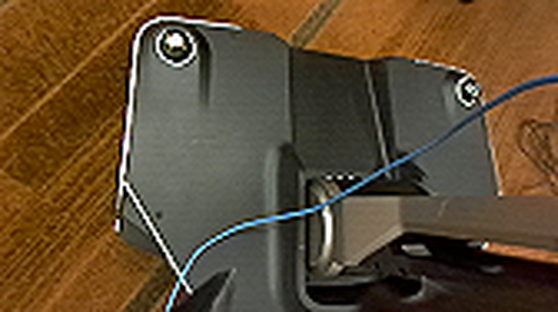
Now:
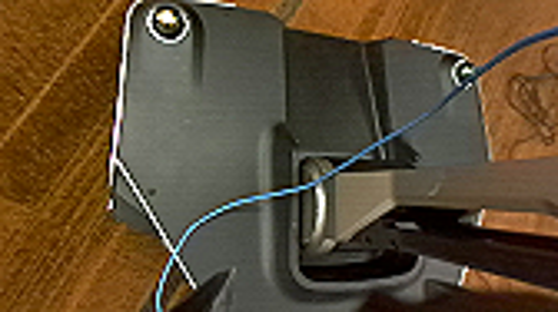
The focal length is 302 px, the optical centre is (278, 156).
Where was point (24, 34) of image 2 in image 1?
[57, 25]
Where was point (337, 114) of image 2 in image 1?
[345, 133]
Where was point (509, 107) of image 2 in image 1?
[519, 151]
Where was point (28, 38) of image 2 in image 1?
[60, 30]
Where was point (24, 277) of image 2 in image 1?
[16, 258]
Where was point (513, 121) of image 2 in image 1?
[522, 164]
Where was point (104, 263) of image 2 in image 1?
[96, 256]
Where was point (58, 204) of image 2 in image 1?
[61, 190]
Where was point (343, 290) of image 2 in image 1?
out of view
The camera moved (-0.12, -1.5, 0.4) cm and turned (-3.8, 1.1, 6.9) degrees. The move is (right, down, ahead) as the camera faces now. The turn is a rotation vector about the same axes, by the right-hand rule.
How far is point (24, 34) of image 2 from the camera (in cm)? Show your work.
In image 1: (57, 25)
Lens distortion: small
With the camera's turn undone = (57, 25) rotated by (3.8, -1.1, -6.9) degrees = (25, 28)
Shift in y = 28 - 34 = -6 px, too small to triangulate
Estimated depth ~ 60.7 cm
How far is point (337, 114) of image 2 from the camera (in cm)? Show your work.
In image 1: (345, 133)
Lens distortion: small
With the camera's turn undone = (345, 133) rotated by (3.8, -1.1, -6.9) degrees = (335, 105)
Shift in y = 105 - 114 = -9 px, too small to triangulate
Estimated depth ~ 51.6 cm
